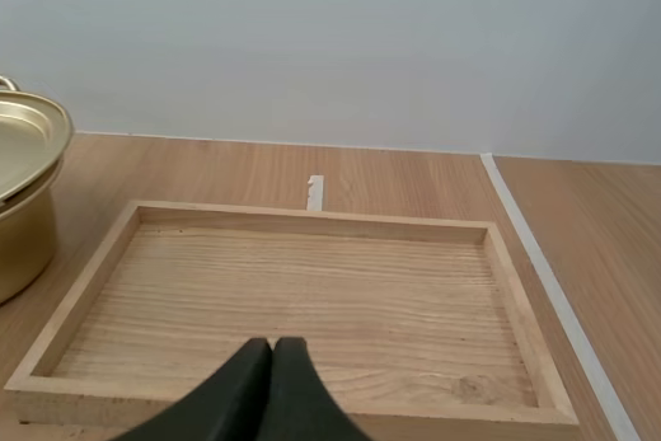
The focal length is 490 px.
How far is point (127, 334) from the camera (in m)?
0.27
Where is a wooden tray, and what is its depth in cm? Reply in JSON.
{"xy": [303, 285], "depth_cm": 31.0}
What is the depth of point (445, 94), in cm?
45.4
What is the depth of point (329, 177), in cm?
43.8
